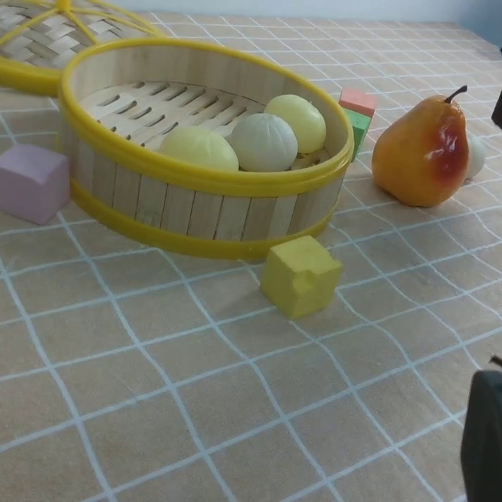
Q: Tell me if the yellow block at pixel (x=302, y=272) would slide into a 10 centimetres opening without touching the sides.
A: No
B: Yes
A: B
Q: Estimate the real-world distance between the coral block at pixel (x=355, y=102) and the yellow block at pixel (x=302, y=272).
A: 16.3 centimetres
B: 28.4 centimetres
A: B
